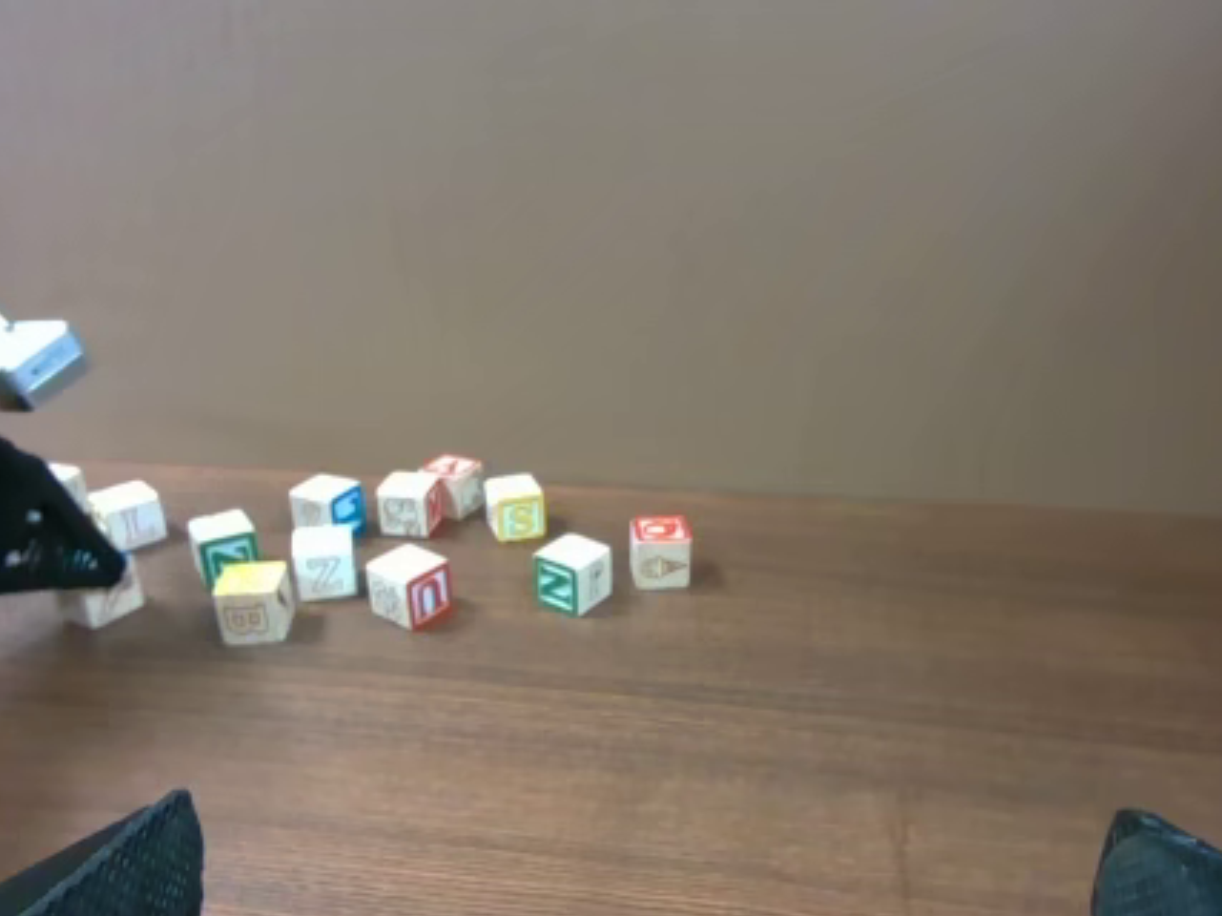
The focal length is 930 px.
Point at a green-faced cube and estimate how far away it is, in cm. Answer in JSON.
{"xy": [573, 562], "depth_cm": 48.3}
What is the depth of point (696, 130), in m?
0.539
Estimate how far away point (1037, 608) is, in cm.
50.5
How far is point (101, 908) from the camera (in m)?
0.078
